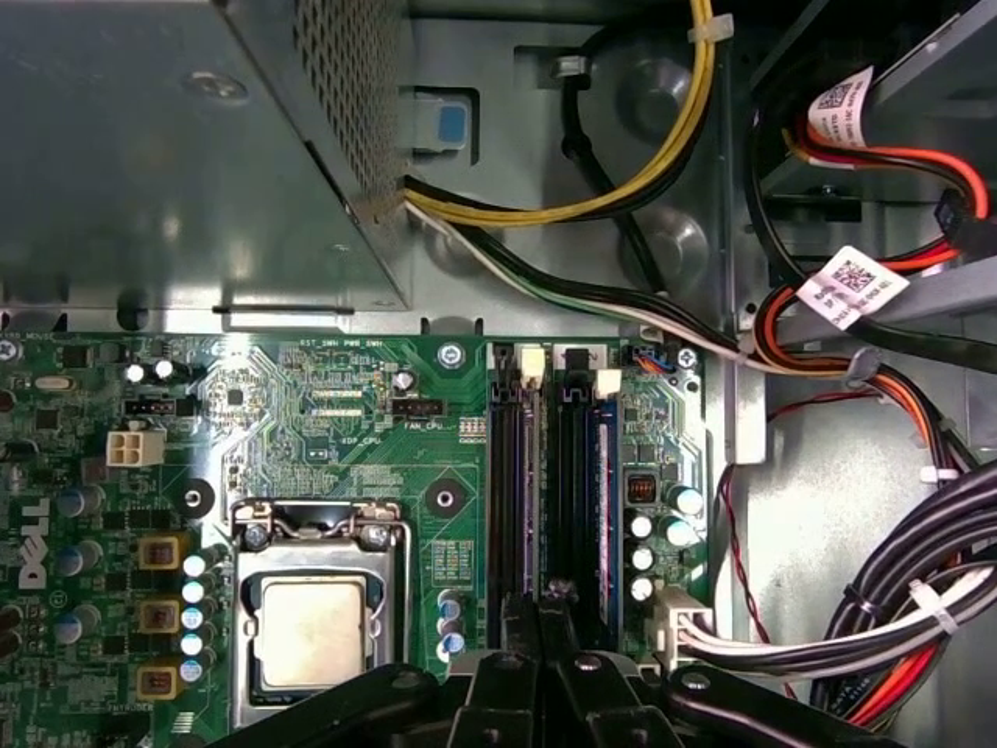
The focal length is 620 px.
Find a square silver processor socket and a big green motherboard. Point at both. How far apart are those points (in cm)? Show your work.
Square silver processor socket: pixel (309, 647), depth: about 17.8 cm
Big green motherboard: pixel (251, 521), depth: about 18.2 cm
Difference across the image: about 4.0 cm
Depth difference = 18.2 - 17.8 = 0.4 cm
Total distance = sqrt(difference across the image^2 + depth difference^2) = sqrt(4.0^2 + 0.4^2) = 4.0 cm
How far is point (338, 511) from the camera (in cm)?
18.5
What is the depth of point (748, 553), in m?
0.20
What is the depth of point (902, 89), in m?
0.13
